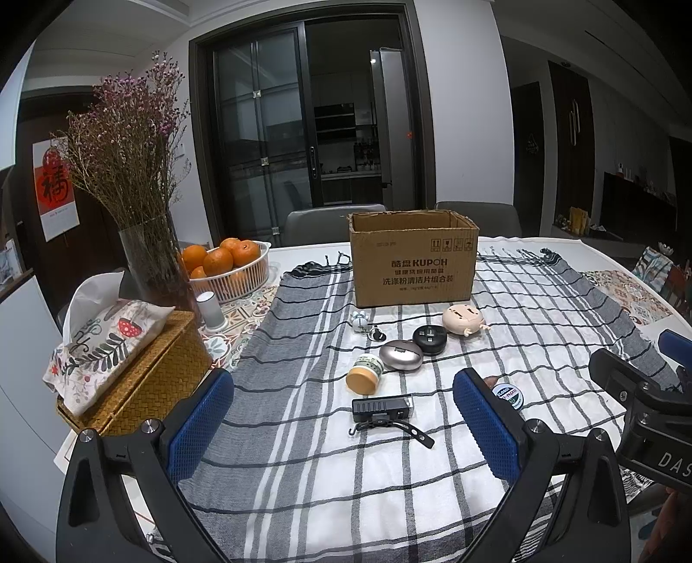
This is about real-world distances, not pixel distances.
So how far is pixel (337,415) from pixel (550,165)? 331.3 centimetres
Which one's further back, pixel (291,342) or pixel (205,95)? pixel (205,95)
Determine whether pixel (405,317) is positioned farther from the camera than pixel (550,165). no
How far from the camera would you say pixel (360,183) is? 330.1 centimetres
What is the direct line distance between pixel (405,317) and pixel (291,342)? 20.5 centimetres
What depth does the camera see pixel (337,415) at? 30.1 centimetres
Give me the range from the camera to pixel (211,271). 53.4 centimetres
